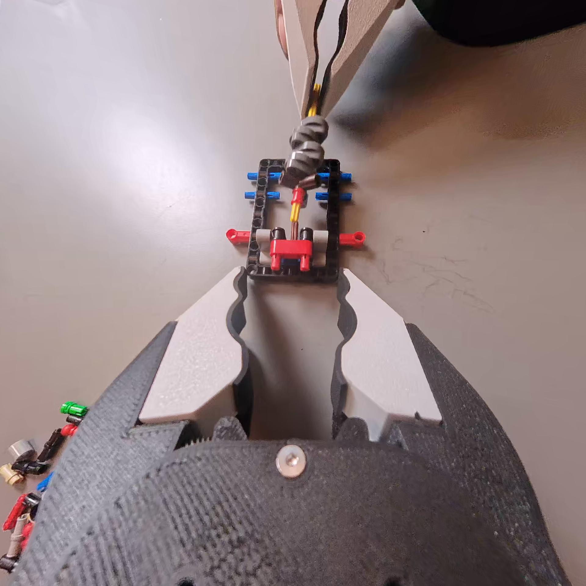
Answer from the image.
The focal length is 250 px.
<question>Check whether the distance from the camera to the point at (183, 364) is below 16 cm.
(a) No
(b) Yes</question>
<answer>(b) Yes</answer>
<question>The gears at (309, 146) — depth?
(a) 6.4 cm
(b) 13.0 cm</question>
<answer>(b) 13.0 cm</answer>
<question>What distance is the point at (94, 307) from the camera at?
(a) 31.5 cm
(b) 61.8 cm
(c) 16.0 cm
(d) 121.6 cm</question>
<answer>(c) 16.0 cm</answer>
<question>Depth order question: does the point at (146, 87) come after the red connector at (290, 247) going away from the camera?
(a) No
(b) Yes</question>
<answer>(b) Yes</answer>
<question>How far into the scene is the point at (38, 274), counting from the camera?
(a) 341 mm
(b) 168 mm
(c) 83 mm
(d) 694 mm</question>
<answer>(b) 168 mm</answer>
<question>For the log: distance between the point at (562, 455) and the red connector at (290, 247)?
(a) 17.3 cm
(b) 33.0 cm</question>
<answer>(a) 17.3 cm</answer>
